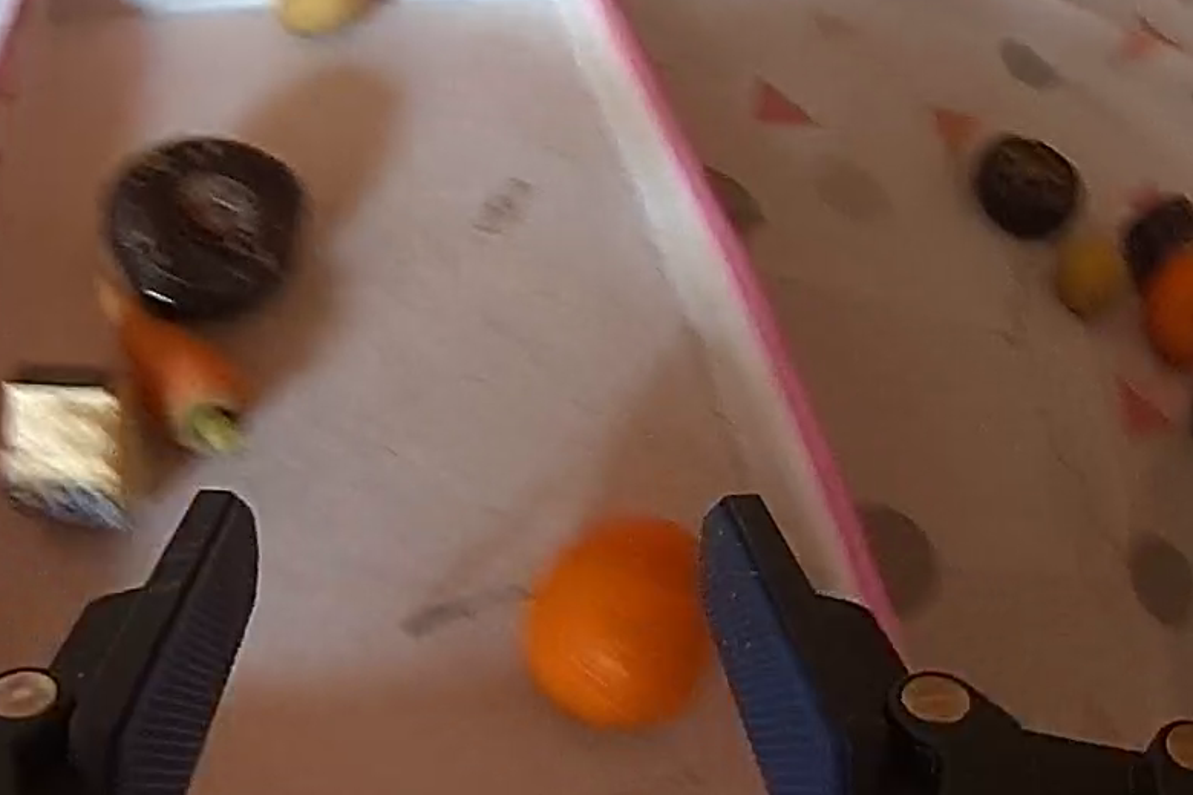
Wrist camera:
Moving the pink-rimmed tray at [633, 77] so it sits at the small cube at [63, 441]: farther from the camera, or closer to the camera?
closer
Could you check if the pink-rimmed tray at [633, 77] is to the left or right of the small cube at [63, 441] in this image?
right
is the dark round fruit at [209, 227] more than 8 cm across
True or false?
False
